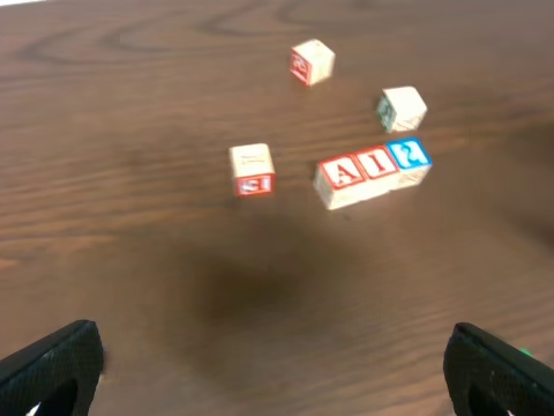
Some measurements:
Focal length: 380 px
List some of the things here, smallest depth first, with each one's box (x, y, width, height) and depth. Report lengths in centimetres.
1. white letter cube: [314, 154, 54, 56], 29.4 cm
2. white letter cube: [230, 143, 45, 53], 29.5 cm
3. white letter cube: [354, 146, 48, 54], 30.0 cm
4. white letter cube: [385, 138, 48, 52], 30.8 cm
5. white letter cube: [377, 87, 50, 46], 33.8 cm
6. white letter cube: [290, 39, 45, 47], 36.6 cm

